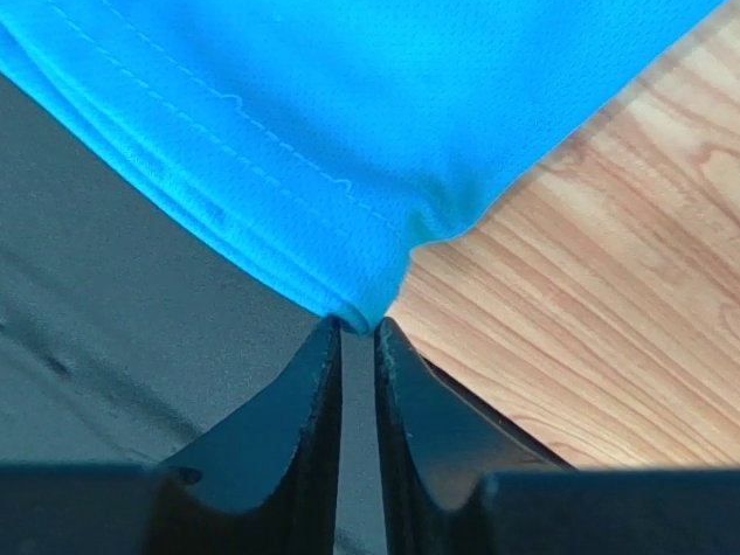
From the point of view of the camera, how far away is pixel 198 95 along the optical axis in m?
0.146

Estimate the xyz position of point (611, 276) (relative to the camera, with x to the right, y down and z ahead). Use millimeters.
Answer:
(51, 0, 161)

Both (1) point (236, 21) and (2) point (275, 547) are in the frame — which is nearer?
(2) point (275, 547)

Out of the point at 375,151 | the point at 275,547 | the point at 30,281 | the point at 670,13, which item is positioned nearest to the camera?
the point at 275,547

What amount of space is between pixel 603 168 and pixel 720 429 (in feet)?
0.237

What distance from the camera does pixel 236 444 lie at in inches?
3.41

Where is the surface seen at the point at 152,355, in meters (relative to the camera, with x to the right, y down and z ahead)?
(-0.052, 0.019, 0.182)

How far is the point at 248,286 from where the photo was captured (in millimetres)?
172

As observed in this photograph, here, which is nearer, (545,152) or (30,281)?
(545,152)

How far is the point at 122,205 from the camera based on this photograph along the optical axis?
0.165m

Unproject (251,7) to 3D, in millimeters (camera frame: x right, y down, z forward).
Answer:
(-22, -50, 137)

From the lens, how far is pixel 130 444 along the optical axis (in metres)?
0.195

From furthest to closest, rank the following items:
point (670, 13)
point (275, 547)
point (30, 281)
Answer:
1. point (30, 281)
2. point (670, 13)
3. point (275, 547)

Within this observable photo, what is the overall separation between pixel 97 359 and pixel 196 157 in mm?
65

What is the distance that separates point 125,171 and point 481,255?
7.7 centimetres

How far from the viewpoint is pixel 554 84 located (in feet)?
0.448

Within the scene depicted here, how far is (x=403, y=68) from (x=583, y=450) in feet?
0.337

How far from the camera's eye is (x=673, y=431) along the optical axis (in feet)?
0.586

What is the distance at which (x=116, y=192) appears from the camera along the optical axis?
0.537 ft

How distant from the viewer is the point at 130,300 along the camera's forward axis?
6.93 inches

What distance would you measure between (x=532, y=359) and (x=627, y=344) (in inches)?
0.83

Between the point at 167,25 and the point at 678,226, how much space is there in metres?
0.109

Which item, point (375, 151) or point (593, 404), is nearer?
point (375, 151)
